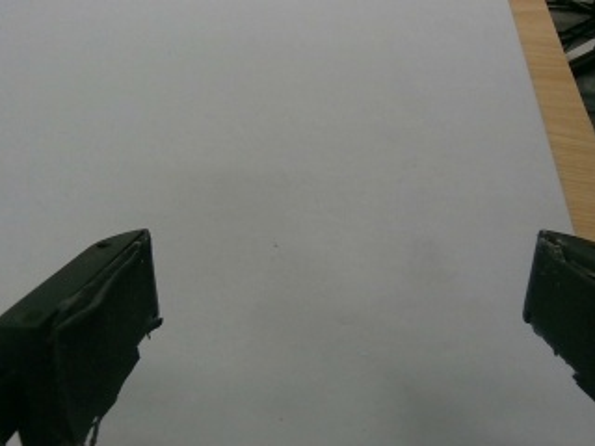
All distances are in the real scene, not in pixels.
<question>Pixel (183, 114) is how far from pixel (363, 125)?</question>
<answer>About 8.8 centimeters apart.</answer>
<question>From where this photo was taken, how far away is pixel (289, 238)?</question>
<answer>Close to 15.8 centimeters.</answer>
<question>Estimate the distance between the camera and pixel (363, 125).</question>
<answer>Its depth is about 19.6 centimeters.</answer>
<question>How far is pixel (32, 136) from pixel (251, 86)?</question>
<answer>They're about 10.6 centimeters apart.</answer>
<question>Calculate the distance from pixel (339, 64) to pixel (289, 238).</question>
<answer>Estimated: 11.7 centimeters.</answer>
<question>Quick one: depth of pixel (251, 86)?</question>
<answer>Maybe 21.0 centimeters.</answer>
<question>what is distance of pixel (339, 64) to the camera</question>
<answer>The depth is 22.3 centimeters.</answer>
